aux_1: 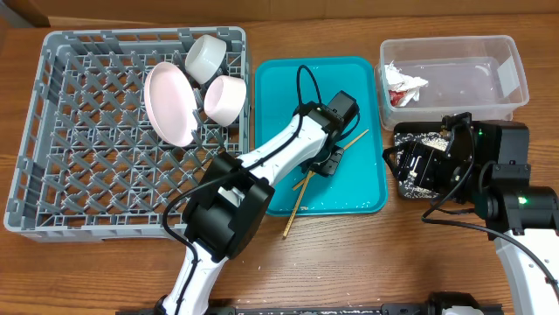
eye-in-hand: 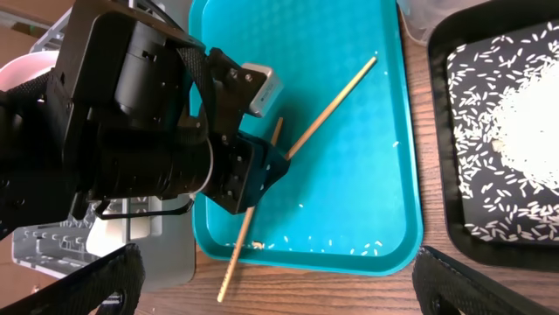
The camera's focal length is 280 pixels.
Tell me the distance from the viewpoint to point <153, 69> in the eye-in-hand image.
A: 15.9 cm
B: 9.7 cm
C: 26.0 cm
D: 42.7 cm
A

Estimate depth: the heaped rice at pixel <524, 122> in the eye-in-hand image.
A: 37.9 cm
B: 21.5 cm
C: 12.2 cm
B

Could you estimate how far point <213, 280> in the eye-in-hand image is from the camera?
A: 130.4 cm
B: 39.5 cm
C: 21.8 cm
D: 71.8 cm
B

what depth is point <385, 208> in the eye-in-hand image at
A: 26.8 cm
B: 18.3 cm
A

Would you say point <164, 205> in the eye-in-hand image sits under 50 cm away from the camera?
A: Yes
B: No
A

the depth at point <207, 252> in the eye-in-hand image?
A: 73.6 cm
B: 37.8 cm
B

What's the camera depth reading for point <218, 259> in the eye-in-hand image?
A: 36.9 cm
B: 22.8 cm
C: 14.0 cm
A

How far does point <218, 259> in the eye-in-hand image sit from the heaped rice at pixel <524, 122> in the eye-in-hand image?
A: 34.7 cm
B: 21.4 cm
A

